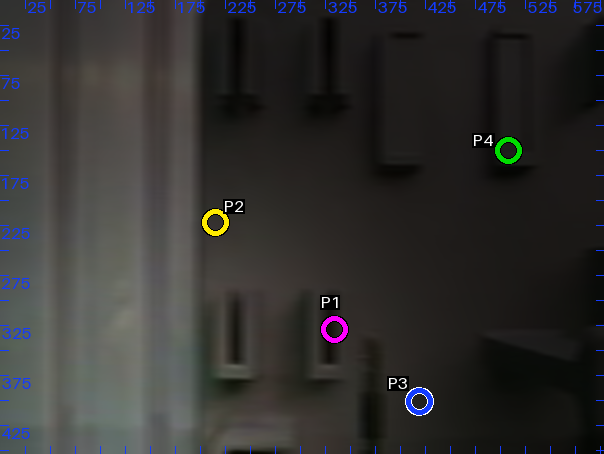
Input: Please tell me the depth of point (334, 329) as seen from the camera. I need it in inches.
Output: 13.7
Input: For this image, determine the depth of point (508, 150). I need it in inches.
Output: 14.1
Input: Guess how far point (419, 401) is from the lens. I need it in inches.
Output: 14.2
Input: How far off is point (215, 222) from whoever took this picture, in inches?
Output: 14.4
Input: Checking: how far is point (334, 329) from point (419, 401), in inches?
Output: 1.9
